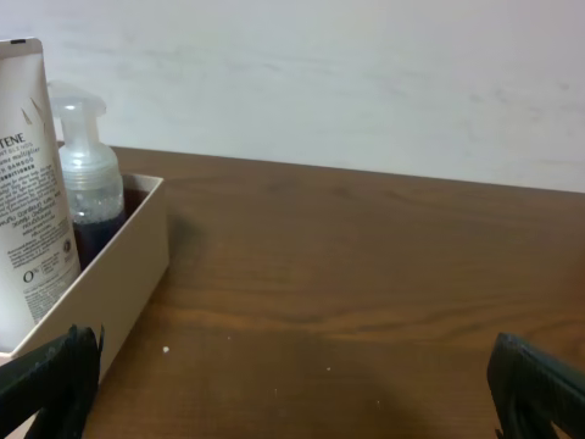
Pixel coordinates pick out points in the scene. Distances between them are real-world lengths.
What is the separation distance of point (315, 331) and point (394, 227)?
21.0 centimetres

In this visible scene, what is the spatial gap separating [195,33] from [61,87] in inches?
8.48

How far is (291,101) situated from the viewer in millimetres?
578

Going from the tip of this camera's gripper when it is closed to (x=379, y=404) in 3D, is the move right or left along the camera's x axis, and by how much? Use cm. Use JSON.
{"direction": "right", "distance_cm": 6.2}

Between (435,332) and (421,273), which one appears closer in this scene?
(435,332)

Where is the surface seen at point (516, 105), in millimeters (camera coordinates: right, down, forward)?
(329, -168, 577)

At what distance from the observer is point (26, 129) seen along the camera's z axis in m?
0.186

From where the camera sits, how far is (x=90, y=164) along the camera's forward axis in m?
0.265

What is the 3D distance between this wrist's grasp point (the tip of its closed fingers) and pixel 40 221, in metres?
0.166

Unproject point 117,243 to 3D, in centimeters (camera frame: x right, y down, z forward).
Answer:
(-11.7, 1.6, 26.5)

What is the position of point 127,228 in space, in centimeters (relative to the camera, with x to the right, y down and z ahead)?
(-11.6, 0.6, 27.7)

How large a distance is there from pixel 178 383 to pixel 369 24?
486 millimetres

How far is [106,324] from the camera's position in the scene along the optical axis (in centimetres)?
26.8

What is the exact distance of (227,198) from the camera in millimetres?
509

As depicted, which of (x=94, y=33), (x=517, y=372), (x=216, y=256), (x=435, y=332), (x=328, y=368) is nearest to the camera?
(x=517, y=372)

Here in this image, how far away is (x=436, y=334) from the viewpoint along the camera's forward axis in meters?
0.342

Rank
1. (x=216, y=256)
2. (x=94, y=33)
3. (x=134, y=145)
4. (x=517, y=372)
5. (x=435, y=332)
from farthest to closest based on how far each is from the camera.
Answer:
(x=134, y=145) → (x=94, y=33) → (x=216, y=256) → (x=435, y=332) → (x=517, y=372)

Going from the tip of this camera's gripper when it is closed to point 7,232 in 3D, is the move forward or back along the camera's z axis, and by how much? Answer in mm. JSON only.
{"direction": "forward", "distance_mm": 90}

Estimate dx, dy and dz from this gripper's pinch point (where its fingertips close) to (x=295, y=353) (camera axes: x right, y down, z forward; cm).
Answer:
(0.3, 7.0, 21.5)

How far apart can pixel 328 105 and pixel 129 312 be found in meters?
0.406

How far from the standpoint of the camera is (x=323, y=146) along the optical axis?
613 mm

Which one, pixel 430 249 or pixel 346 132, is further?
pixel 346 132

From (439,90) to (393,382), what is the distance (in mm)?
433

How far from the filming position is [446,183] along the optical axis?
2.044ft

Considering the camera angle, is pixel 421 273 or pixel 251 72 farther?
pixel 251 72

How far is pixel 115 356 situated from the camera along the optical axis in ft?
0.952

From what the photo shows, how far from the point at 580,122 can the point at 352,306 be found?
0.496 m
